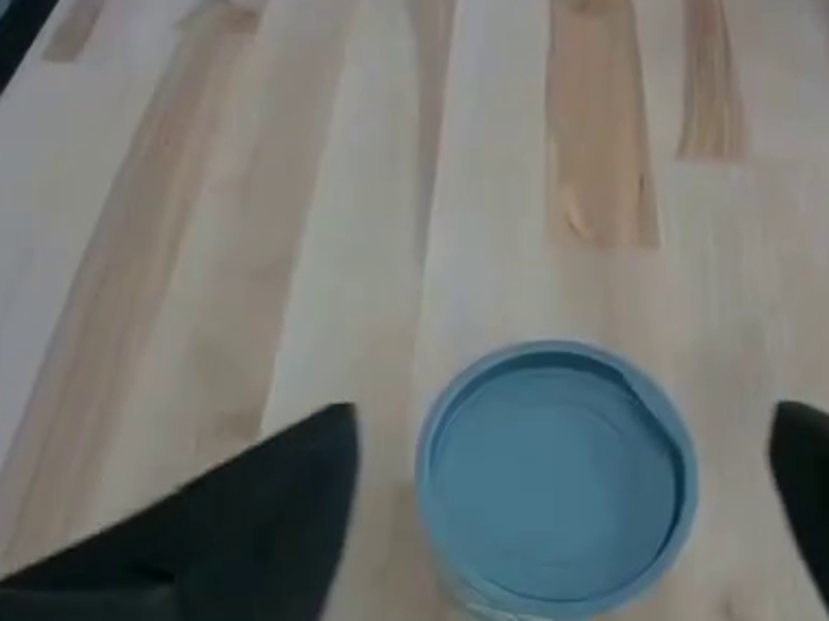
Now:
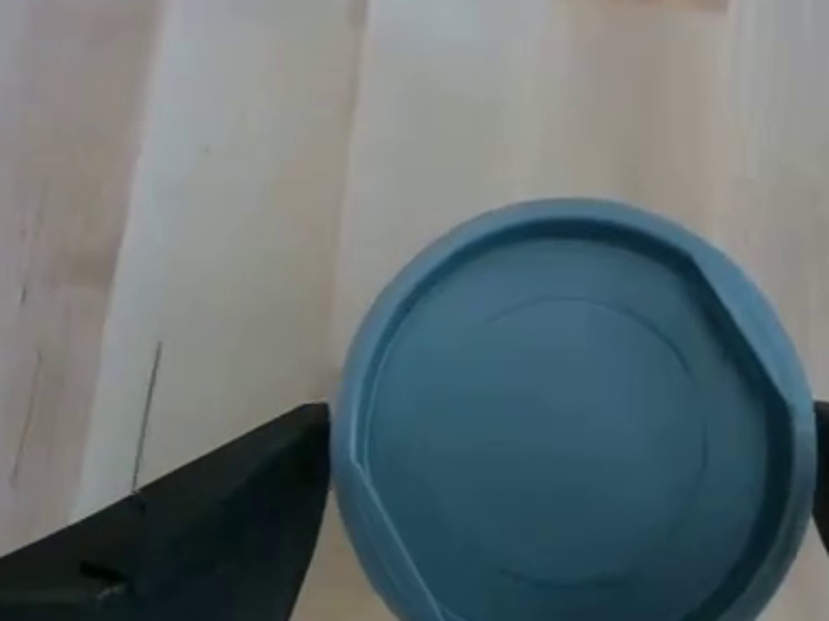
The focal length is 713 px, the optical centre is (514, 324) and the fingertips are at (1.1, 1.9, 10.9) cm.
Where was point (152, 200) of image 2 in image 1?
[287, 377]
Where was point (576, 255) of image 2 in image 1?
[557, 377]
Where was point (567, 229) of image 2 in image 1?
[551, 360]
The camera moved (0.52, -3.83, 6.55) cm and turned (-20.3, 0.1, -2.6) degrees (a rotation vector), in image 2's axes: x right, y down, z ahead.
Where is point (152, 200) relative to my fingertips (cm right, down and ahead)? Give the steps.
Match in image 1: (287, 377)
Lens distortion: small
Corrected for the turn = (287, 377) rotated by (20.3, -0.1, 2.6) degrees = (280, 108)
Parallax in x = 280 - 152 = 128 px
Pixels from centre = 280 - 514 = -234 px
Depth = (focal length · move right - pixels from centre · move ahead) / parallax = (713 · 0.52 - (-234) · 6.55) / 128 = (370.76 - (-1532.7)) / 128 = 1903.46 / 128 = 14.9 cm
Right of the camera = (x - centre x) · depth / focal length = (152 - 514) · 14.9 / 713 = -7.6 cm
Down from the camera = (y - centre y) · depth / focal length = (200 - 324) · 14.9 / 713 = -2.6 cm
From the fingertips = (right, down, depth) - fingertips = (-7.6, -2.6, 14.9) - (1.1, 1.9, 10.9) = (-8.7, -4.5, 4.0) cm
Between the fingers? no
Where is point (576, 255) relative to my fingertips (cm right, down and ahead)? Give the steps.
Match in image 1: (557, 377)
Lens distortion: small
Corrected for the turn = (557, 377) rotated by (20.3, -0.1, 2.6) degrees = (561, 121)
Parallax in y = 121 - 255 = -134 px
Pixels from centre = 121 - 324 = -203 px
Depth = (focal length · move down - pixels from centre · move ahead) / parallax = (713 · (-3.83) - (-203) · 6.55) / (-134) = (-2730.79 - (-1329.65)) / (-134) = -1401.14 / (-134) = 10.5 cm
Right of the camera = (x - centre x) · depth / focal length = (576 - 514) · 10.5 / 713 = 0.9 cm
Down from the camera = (y - centre y) · depth / focal length = (255 - 324) · 10.5 / 713 = -1.0 cm
From the fingertips = (right, down, depth) - fingertips = (0.9, -1.0, 10.5) - (1.1, 1.9, 10.9) = (-0.2, -2.9, -0.4) cm
Between the fingers? no
